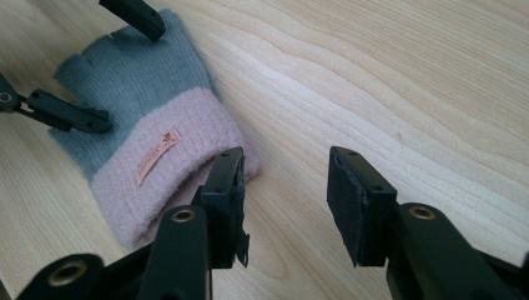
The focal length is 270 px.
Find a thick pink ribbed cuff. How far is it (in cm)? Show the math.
Location: (194, 115)
Endpoints: (101, 208), (234, 123)
Size in the image = √((234 − 101)² + (208 − 123)²) = 158 px
Physical size ≈ 9.1 cm
Distance from the camera = focal length × physical size / size in the image = 270 × 9.1 / 158 = 15.6 cm
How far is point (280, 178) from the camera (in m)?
0.164
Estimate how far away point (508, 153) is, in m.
0.153
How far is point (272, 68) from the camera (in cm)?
19.0
